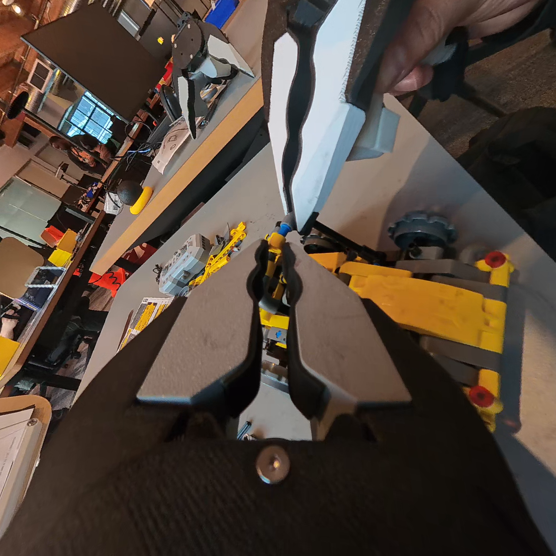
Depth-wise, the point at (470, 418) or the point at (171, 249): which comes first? the point at (470, 418)
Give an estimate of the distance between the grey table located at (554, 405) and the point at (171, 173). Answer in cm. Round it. 60 cm
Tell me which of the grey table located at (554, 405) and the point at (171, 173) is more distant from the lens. the point at (171, 173)
